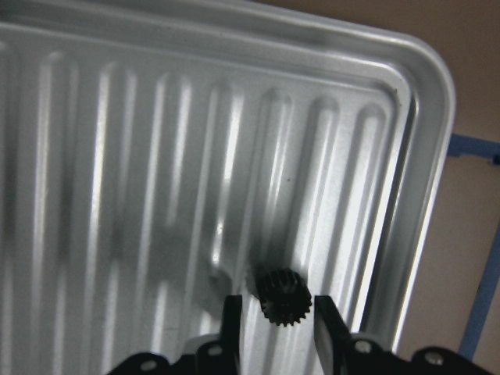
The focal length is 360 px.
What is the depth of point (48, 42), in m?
0.13
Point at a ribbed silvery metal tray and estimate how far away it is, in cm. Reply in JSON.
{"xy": [190, 144], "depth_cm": 14.4}
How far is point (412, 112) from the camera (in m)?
0.15
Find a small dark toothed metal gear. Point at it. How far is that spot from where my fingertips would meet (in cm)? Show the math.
Where the fingertips would meet: pixel (278, 318), depth ~ 16.0 cm
Small dark toothed metal gear: pixel (282, 289), depth ~ 14.9 cm
Forward = object depth - fingertip depth = 14.9 - 16.0 = -1.1 cm
Right of the fingertips ~ 0.1 cm
Down from the fingertips ~ -1.6 cm
Straight-line distance = sqrt(forward**2 + right**2 + down**2) = sqrt((-1.1)**2 + 0.1**2 + (-1.6)**2) = 1.9 cm
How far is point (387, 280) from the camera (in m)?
0.17
